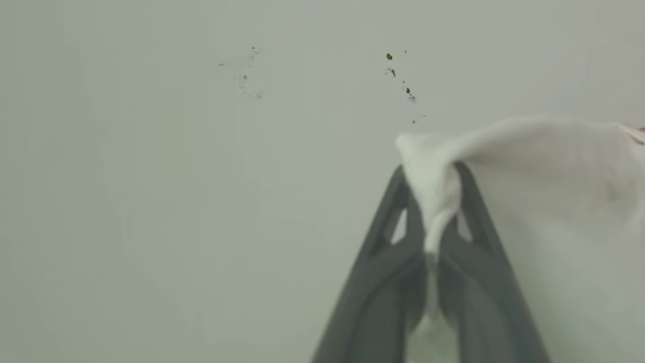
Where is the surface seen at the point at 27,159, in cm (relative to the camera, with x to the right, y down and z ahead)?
(-19.5, -1.7, 39.6)

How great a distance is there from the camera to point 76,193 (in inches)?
15.71

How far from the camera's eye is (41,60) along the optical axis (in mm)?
386

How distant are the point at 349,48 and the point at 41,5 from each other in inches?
8.10

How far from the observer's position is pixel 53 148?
0.395 metres

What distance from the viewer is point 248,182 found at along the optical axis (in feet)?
1.298

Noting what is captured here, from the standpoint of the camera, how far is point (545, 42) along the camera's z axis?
1.184 ft

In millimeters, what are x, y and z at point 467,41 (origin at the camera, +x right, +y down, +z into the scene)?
(106, -105, 366)

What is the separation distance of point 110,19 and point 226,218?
15.8 centimetres

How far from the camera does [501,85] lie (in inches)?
14.43

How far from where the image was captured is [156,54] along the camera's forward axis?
38.4 cm

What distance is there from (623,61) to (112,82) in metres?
0.374

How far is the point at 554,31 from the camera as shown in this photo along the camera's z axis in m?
0.358

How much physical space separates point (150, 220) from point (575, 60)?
1.101ft

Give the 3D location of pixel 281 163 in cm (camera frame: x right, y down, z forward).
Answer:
(-2.9, -1.4, 39.1)

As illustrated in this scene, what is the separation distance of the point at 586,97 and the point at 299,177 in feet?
0.747

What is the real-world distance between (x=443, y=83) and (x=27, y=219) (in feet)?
0.990

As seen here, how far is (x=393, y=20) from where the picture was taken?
0.367 meters
